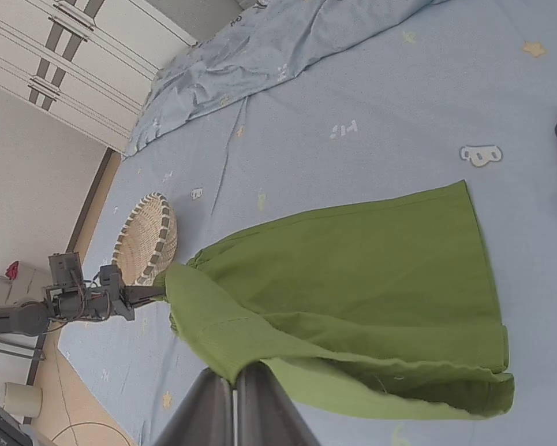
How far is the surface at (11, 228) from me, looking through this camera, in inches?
95
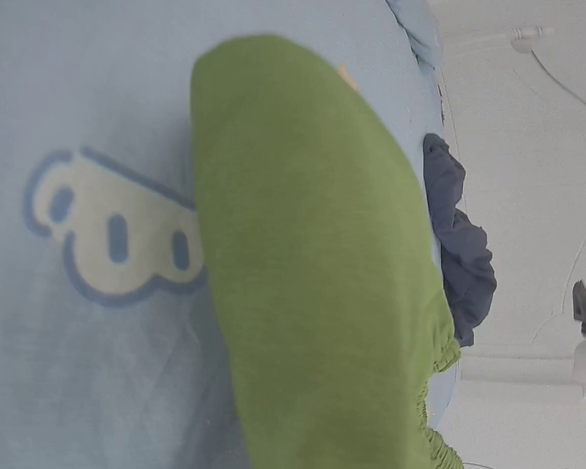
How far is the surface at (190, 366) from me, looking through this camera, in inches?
3
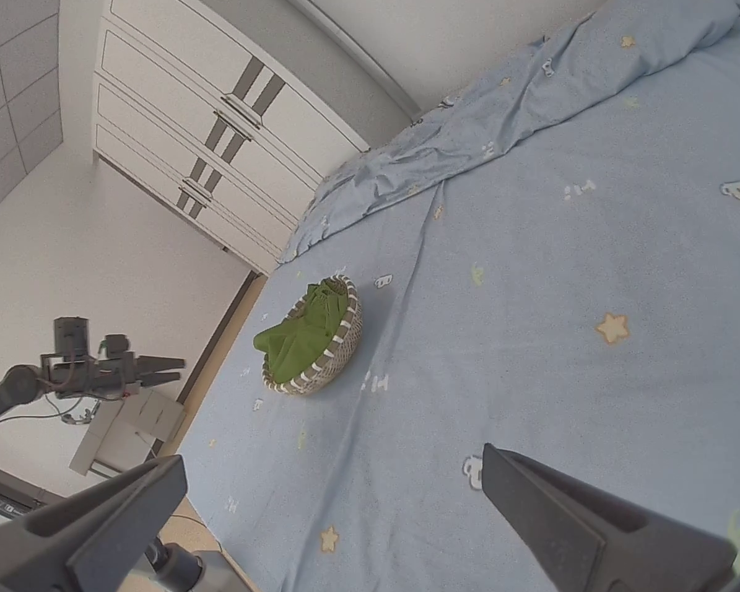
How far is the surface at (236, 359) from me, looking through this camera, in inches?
42
